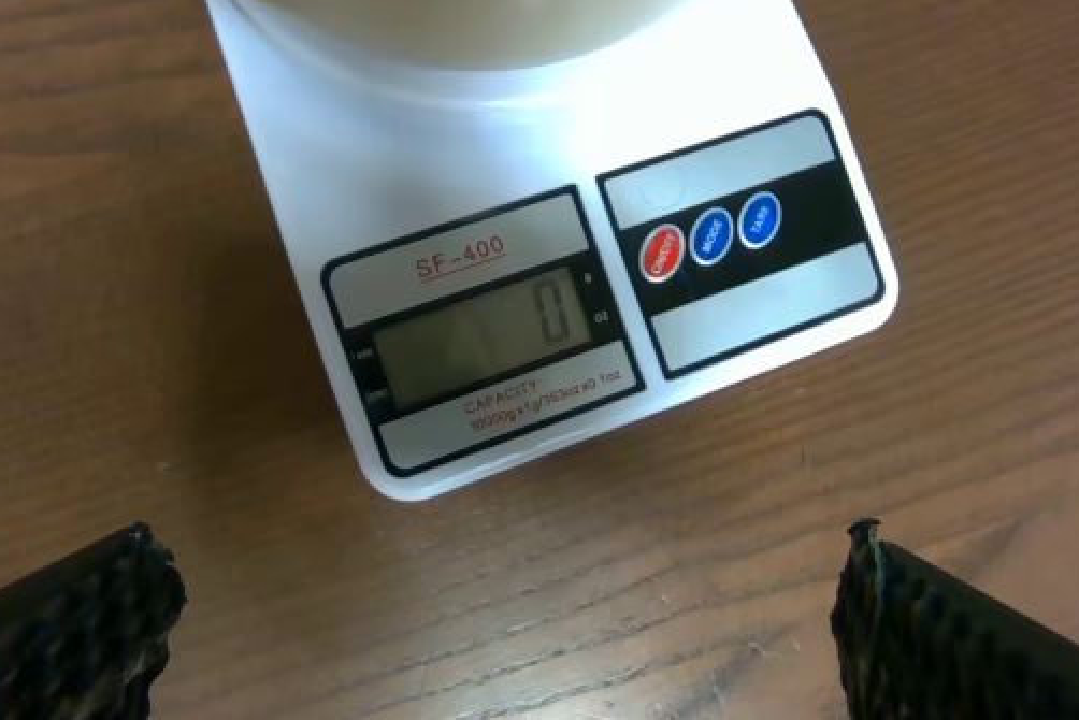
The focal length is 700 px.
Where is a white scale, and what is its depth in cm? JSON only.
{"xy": [581, 228], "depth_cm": 17.5}
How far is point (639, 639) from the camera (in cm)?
18.0
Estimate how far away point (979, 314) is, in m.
0.204
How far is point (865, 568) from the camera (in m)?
0.093
